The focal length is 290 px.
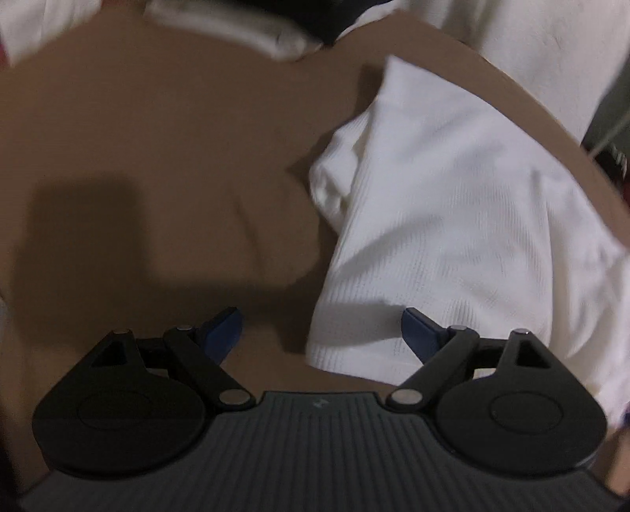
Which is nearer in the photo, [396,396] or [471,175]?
[396,396]

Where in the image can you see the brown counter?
(158,138)

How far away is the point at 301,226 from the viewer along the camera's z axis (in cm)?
17.6

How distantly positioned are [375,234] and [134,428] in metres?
0.157

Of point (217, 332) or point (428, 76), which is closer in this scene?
point (217, 332)

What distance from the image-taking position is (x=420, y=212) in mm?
191

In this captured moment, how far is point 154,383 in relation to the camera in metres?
0.061

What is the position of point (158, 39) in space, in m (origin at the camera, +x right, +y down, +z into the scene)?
(-0.160, -0.214, 0.205)

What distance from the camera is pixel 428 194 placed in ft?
0.657

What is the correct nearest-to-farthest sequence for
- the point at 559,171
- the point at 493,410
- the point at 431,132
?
the point at 493,410 < the point at 431,132 < the point at 559,171

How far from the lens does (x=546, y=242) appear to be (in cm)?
21.7

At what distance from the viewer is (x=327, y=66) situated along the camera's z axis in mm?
237

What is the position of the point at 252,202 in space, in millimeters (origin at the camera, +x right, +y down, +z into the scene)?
(-39, -30, 172)

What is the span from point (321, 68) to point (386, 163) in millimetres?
120

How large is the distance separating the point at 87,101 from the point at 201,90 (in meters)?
0.103

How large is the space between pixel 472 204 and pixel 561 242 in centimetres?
13.3

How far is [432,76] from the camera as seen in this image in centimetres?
27.3

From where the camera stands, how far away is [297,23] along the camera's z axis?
0.217 m
